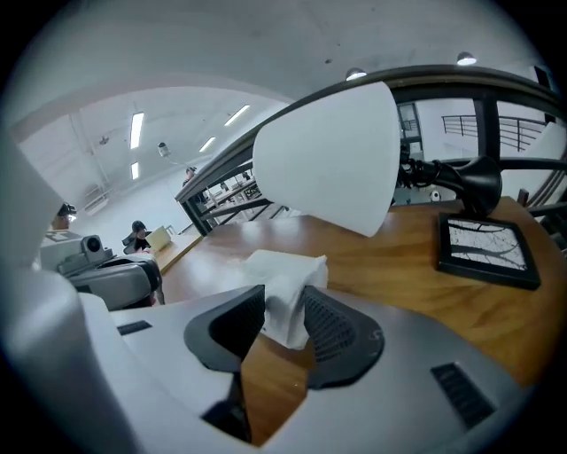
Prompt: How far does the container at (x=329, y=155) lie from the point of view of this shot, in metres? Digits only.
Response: 0.114

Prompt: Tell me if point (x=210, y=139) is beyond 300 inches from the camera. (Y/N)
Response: N

